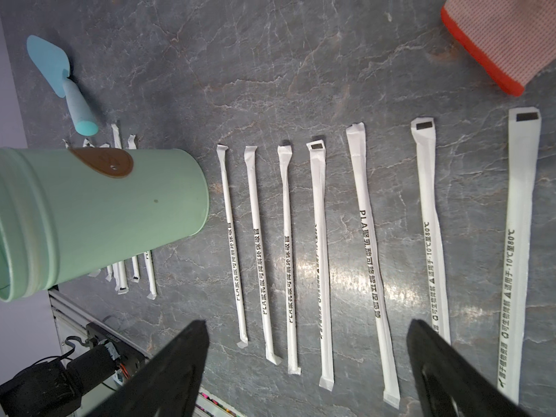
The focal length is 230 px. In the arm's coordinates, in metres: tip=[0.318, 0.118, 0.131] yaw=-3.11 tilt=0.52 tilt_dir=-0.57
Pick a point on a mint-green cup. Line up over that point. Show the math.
Mint-green cup: at (58, 219)
Going straight down, the gripper lands at: (364, 245)
Error right in the picture ≈ -0.191 m
Error up in the picture ≈ 0.025 m
Picture right, in the arm's axes = (cos(yaw), sin(yaw)) = (cos(-3.11), sin(-3.11)) = (-1.000, -0.032)
Picture up, in the arm's axes = (-sin(yaw), cos(yaw)) = (0.032, -1.000)
Move = error right × picture right + error up × picture up = -0.191 × (-1.000, -0.032) + 0.025 × (0.032, -1.000) = (0.192, -0.019) m
Target = tip + move = (0.318, 0.118) + (0.192, -0.019) = (0.510, 0.099) m
Length of the move = √(0.192² + (-0.019)²) = 0.193 m
Already lined up (within 0.02 m)? 0.193 ≥ 0.02, so no
